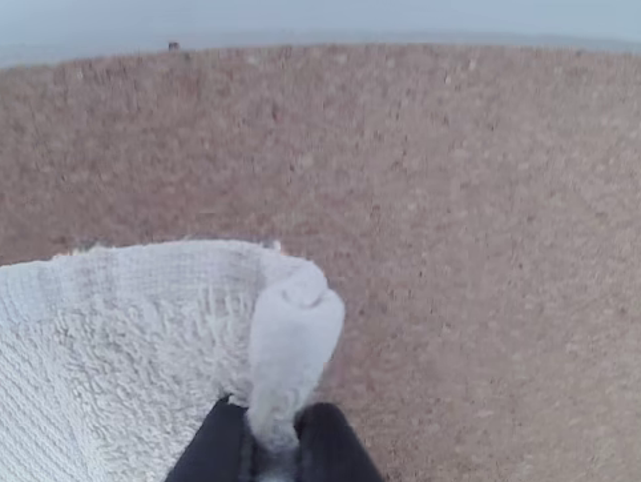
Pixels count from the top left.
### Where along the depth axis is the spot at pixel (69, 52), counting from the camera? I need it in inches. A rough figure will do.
6 in

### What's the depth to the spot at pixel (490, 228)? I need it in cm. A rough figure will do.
15 cm

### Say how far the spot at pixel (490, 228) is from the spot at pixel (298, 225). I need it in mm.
40 mm

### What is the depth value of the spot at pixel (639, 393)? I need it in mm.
155 mm

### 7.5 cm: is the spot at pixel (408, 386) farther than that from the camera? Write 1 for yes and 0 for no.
1

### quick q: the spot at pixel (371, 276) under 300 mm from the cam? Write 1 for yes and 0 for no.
1

